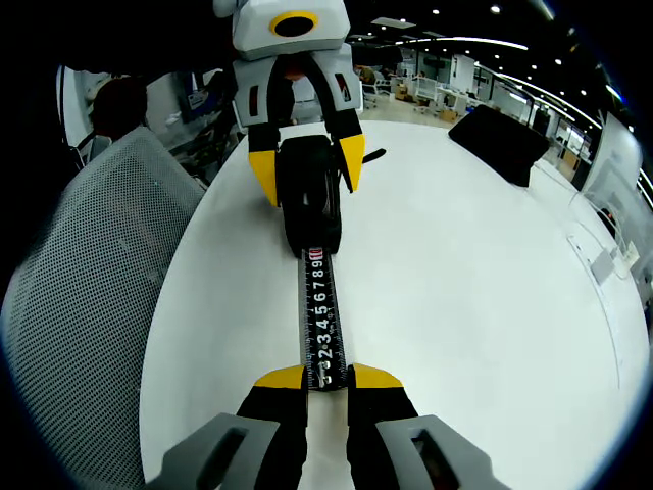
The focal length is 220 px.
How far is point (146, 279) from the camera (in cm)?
17.6
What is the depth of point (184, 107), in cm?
160.2
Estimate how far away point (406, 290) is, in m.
0.155
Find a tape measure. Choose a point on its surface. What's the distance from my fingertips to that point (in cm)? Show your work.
Where the fingertips would meet: pixel (334, 356), depth ≈ 12.5 cm
Tape measure: pixel (324, 361), depth ≈ 11.4 cm
Forward = object depth − fingertip depth = 11.4 − 12.5 = -1.1 cm
Right of the fingertips ≈ -0.6 cm
Down from the fingertips ≈ -0.2 cm
Total distance = √(forward² + right² + down²) = √((-1.1)² + (-0.6)² + (-0.2)²) = 1.3 cm
